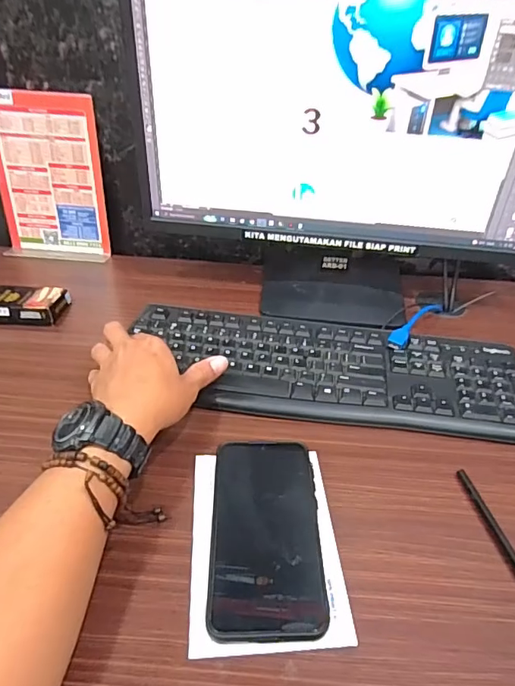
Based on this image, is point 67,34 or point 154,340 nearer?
point 154,340

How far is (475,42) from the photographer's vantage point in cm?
48.3

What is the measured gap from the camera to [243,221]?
61.2 cm

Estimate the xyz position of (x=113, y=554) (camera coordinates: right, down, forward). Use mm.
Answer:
(-105, 154, 339)

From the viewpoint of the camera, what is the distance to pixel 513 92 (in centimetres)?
49.9

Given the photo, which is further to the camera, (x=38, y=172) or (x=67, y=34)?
(x=38, y=172)

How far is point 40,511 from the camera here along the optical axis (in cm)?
28.4

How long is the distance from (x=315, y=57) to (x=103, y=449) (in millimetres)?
442

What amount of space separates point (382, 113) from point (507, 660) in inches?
20.01

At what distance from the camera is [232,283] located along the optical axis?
0.684m

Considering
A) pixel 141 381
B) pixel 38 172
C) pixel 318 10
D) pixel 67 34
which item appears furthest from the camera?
pixel 38 172

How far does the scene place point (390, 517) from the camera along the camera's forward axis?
37.2 centimetres

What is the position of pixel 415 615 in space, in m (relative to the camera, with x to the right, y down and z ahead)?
(0.107, 0.186, 0.309)

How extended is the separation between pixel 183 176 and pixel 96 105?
17.7cm

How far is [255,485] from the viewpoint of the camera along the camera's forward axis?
1.238 ft

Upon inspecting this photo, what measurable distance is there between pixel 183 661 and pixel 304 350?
0.319 meters

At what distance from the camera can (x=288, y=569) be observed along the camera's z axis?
1.047ft

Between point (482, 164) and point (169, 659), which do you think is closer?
point (169, 659)

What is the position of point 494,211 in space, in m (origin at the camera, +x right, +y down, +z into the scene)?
(0.279, -0.155, 0.564)

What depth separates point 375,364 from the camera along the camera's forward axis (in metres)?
0.507

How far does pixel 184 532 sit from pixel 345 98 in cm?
46.3

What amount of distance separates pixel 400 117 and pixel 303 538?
1.459ft

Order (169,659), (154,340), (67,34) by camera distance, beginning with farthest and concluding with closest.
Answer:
(67,34) > (154,340) > (169,659)
